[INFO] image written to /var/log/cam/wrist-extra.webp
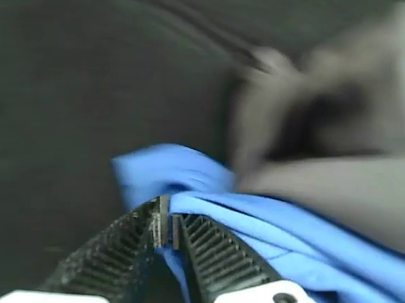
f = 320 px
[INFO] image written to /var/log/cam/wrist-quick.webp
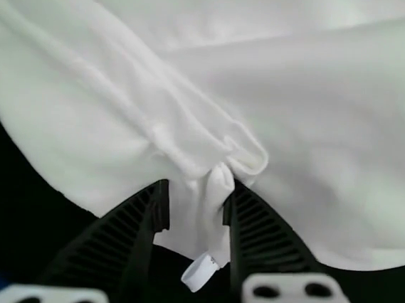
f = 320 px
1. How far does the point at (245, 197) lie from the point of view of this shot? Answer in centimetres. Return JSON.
{"value_cm": 12.9}
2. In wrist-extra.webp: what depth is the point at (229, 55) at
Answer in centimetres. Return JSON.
{"value_cm": 17.8}
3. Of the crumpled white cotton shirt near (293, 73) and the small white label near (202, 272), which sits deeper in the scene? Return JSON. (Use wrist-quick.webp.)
{"value": "small white label"}
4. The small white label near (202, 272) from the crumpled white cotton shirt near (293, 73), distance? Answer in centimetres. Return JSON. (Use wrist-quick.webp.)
{"value_cm": 10.2}
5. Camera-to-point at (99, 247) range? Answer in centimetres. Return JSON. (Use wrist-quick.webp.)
{"value_cm": 10.2}
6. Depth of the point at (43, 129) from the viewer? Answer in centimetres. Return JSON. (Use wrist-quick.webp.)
{"value_cm": 15.4}
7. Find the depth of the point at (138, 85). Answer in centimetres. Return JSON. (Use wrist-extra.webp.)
{"value_cm": 18.5}
